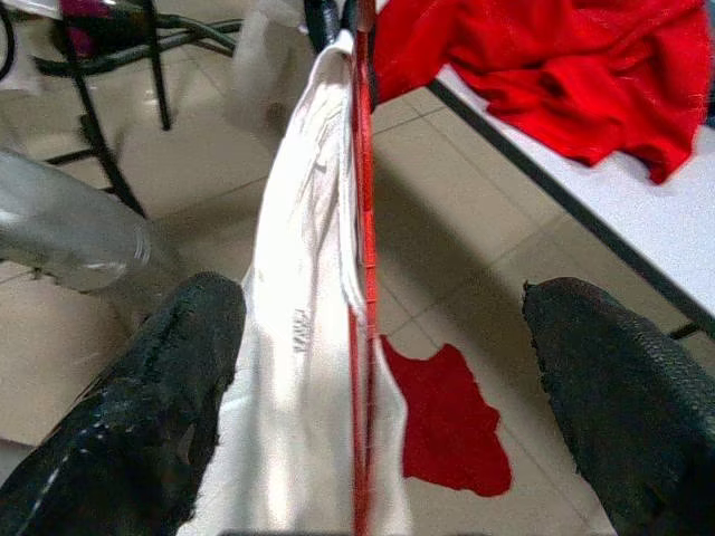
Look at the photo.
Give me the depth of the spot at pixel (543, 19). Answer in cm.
38.0 centimeters
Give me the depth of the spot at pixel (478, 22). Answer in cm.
38.4 centimeters
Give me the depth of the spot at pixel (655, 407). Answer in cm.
6.1 centimeters
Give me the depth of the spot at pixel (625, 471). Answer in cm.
6.8 centimeters
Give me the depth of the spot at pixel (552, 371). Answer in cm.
8.8 centimeters
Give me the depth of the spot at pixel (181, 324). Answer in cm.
7.2 centimeters
